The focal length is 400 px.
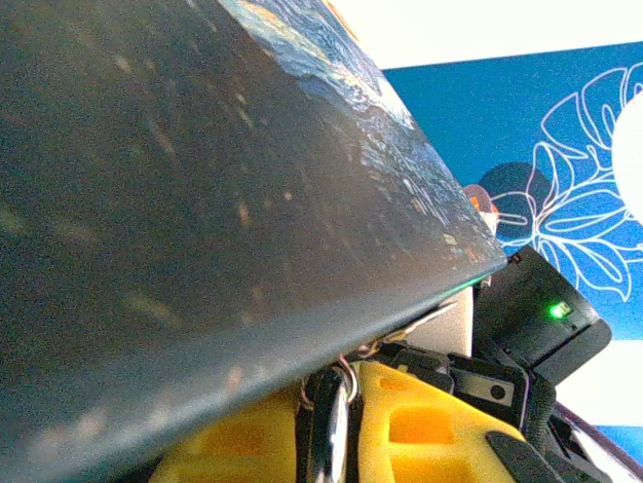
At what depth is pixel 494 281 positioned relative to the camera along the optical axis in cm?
24.3

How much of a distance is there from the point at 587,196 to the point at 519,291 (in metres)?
0.44

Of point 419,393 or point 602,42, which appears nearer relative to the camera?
point 419,393

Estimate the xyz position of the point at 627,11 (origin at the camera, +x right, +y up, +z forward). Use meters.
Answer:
(0.417, 0.314, 0.547)

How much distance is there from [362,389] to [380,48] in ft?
2.01

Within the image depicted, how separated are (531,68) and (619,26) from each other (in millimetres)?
122

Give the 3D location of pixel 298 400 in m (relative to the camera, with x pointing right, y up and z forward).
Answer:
(-0.004, -0.030, 0.075)

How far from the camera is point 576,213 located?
57.7 centimetres

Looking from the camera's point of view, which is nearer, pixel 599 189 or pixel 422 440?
pixel 422 440

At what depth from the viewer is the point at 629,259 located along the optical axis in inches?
22.50

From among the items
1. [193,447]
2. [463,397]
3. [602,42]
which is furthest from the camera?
[602,42]

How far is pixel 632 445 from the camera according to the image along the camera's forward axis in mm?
594

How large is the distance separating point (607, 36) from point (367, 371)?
68.0 centimetres

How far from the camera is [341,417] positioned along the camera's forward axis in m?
0.07

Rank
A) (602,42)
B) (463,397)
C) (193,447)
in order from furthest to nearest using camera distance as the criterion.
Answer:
1. (602,42)
2. (463,397)
3. (193,447)

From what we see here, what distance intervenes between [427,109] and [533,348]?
0.45 meters

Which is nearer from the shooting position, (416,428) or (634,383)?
(416,428)

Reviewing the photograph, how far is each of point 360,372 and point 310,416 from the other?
0.02 m

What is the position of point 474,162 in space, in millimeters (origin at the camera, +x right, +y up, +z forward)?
(224, 116, 592)

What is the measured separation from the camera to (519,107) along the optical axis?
577 millimetres

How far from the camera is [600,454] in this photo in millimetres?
279

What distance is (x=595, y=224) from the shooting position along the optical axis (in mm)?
574

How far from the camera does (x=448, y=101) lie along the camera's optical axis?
0.59 meters
